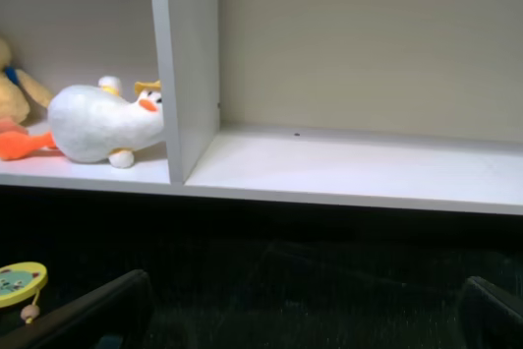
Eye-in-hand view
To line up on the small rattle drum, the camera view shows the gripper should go down.
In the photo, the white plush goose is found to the left of the gripper.
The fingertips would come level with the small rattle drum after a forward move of 128 mm.
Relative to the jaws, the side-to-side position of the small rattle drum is 256 mm to the left.
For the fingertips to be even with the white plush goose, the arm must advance 216 mm.
